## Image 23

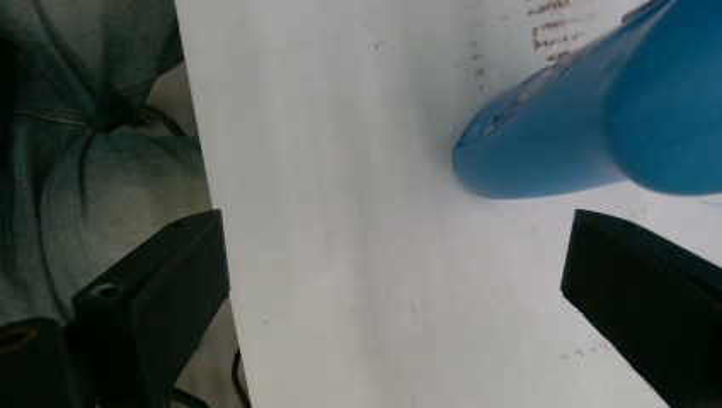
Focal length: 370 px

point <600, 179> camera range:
12.6 centimeters
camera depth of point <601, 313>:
8.5 centimeters
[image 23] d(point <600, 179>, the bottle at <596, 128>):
2.6 centimeters
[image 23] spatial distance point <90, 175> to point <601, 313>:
38.6 centimeters
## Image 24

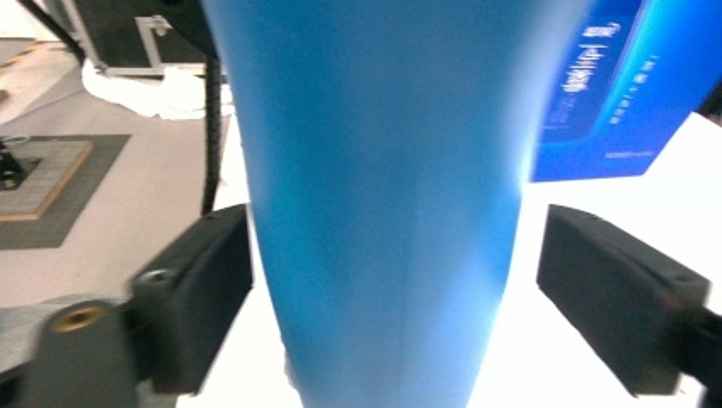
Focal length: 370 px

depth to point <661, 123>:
30.2 centimeters
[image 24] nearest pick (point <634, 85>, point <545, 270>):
point <545, 270>
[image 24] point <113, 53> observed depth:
182.1 centimeters
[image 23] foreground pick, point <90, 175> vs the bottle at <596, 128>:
the bottle at <596, 128>
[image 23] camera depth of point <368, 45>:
23.6 centimeters
